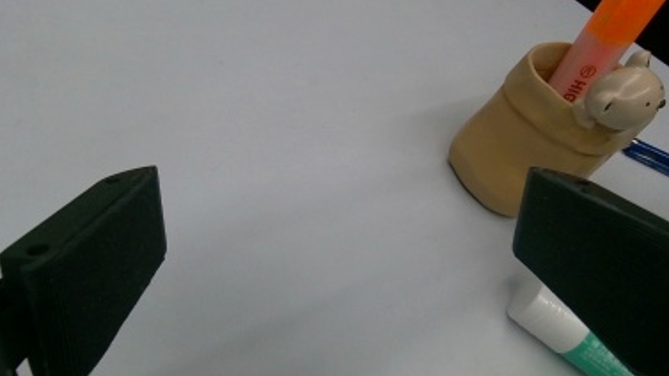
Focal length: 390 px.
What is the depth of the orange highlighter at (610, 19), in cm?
19.5
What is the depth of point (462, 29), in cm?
36.8
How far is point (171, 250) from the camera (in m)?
0.174
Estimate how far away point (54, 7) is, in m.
0.256
